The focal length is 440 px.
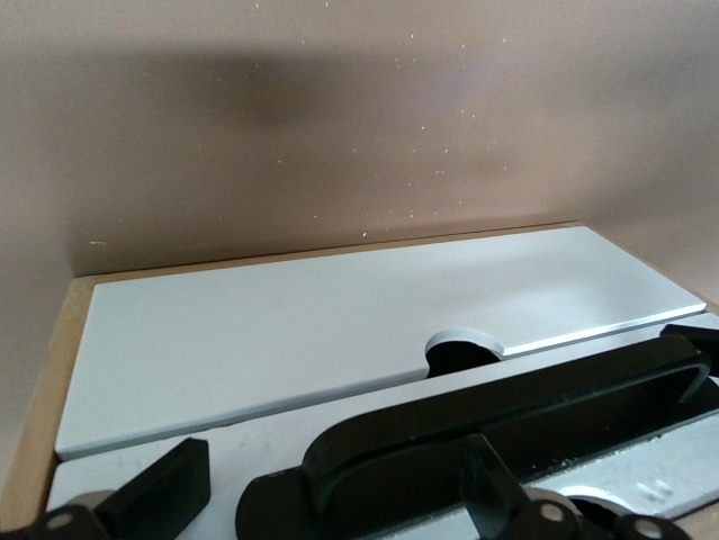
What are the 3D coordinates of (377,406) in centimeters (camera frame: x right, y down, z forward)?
(0.7, 5.7, 18.0)

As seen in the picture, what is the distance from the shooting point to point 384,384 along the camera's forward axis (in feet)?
0.631

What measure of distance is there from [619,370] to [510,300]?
89 millimetres

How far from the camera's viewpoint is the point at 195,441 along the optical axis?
0.466 ft

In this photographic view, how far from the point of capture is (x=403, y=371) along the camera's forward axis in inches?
7.76

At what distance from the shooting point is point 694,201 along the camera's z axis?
398mm

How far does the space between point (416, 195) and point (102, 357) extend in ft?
0.649

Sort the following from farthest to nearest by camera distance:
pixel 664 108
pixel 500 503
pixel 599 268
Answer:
1. pixel 664 108
2. pixel 599 268
3. pixel 500 503

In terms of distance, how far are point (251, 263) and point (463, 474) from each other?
0.170 meters

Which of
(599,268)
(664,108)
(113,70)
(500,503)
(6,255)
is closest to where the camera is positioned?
(500,503)

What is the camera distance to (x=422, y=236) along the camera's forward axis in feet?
1.005

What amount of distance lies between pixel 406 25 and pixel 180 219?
158 mm

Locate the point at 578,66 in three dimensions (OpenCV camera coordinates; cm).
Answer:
(13.9, -12.9, 27.4)

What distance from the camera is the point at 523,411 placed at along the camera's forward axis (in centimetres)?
14.5

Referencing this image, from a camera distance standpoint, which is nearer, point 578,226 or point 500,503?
point 500,503

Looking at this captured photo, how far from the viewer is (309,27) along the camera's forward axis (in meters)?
0.209

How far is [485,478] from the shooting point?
0.118 meters

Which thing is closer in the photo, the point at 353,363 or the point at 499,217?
the point at 353,363

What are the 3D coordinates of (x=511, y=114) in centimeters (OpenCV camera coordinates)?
(9.6, -9.9, 27.6)

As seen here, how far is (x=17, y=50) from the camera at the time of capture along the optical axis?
17.7cm

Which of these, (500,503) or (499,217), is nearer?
(500,503)

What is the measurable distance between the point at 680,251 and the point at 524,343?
33.1 cm

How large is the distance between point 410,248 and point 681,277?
36.0 centimetres
